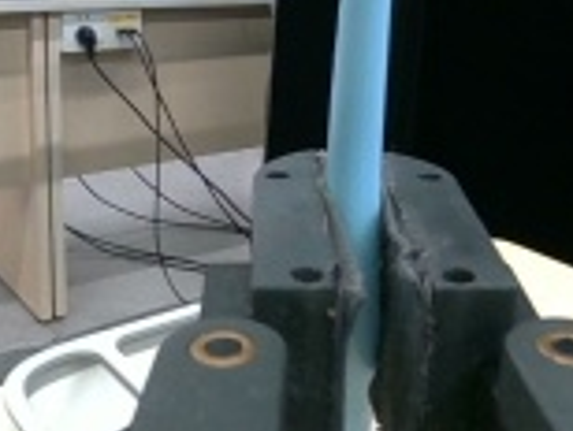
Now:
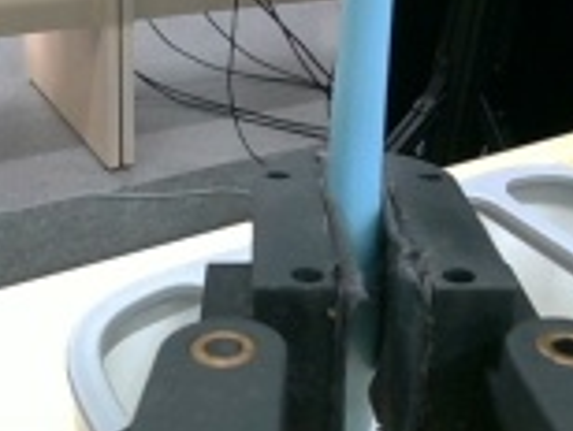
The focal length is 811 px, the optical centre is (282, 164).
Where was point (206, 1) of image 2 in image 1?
[131, 157]
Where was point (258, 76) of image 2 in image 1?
[184, 224]
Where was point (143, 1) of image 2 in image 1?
[71, 160]
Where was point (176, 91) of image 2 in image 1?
[107, 242]
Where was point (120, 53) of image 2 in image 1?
[51, 209]
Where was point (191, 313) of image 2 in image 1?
[84, 376]
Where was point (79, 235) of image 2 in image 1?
hidden
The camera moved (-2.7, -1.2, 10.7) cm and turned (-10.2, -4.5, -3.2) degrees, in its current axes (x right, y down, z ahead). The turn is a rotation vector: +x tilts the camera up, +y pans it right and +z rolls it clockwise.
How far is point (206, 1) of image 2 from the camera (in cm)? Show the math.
Same point in image 1: (131, 157)
Lens distortion: small
With the camera's turn undone = (131, 157) rotated by (10.2, 4.5, 3.2) degrees = (199, 5)
Shift in x = 199 - 206 = -7 px, too small to triangulate
Depth ~ 165.7 cm
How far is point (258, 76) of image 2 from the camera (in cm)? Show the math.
Same point in image 1: (184, 224)
Lens distortion: small
With the camera's turn undone = (184, 224) rotated by (10.2, 4.5, 3.2) degrees = (249, 76)
Shift in x = 249 - 258 = -9 px, too small to triangulate
Depth ~ 210.3 cm
